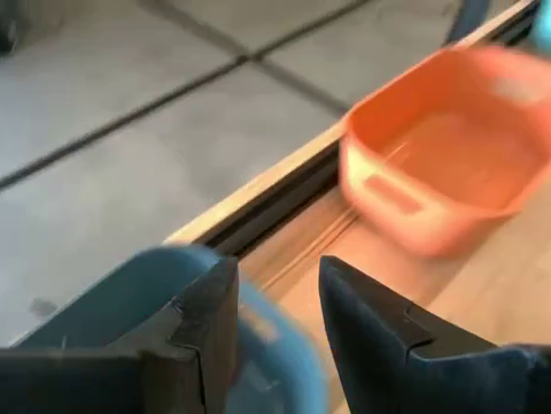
**You're looking through the wrist camera. How would you move to aim straight at the orange basket at (462,132)?**
156 millimeters right, 13 millimeters up

**Quick check: fingertips to the orange basket at (462,132), along the approach axis, how far?**
approx. 198 millimeters

